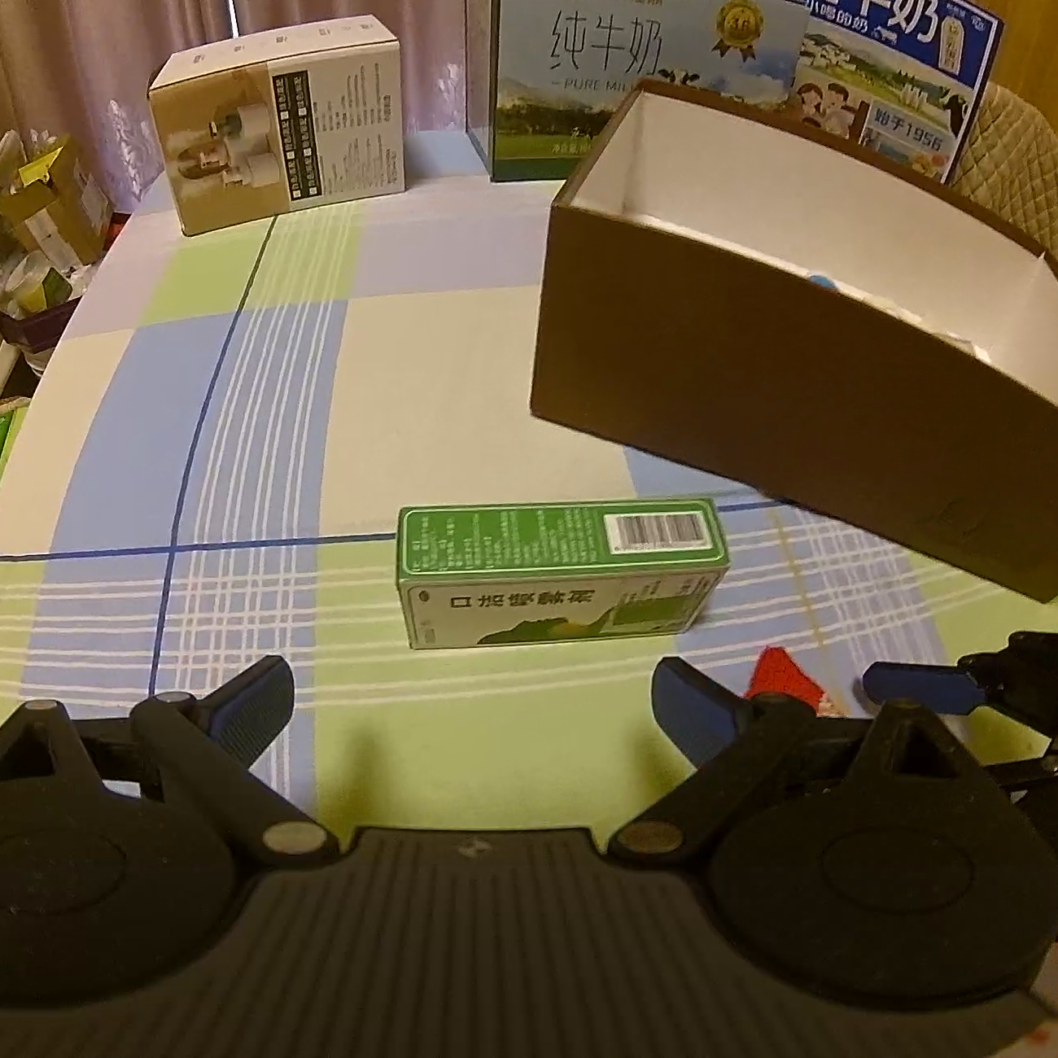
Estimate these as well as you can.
How long is the green carton at 609,567 physically? Report lengths in centimetres. 11.4
distance from the green carton at 609,567 to the brown box at 691,339? Report lengths in centimetres. 10.3
